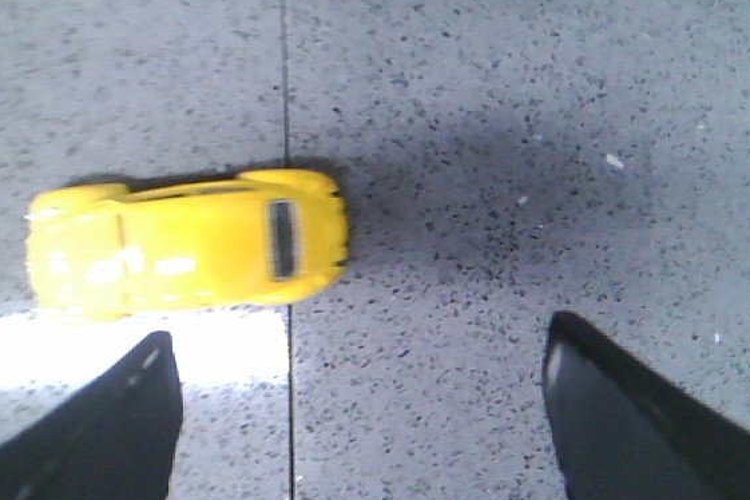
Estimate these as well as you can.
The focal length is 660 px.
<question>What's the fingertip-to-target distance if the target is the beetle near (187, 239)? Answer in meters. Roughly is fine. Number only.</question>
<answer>0.10</answer>
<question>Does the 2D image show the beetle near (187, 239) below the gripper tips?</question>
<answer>no</answer>
